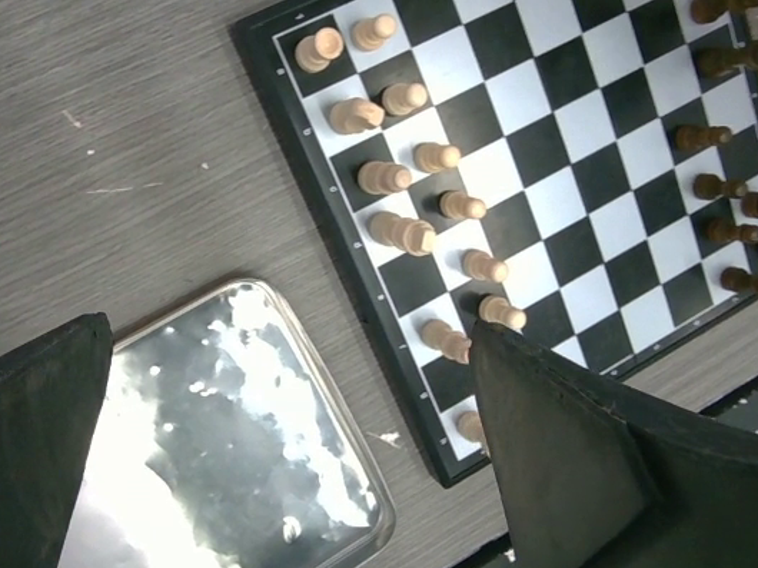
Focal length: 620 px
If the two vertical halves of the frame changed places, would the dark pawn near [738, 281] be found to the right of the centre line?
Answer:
no
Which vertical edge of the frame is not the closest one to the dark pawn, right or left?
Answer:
left
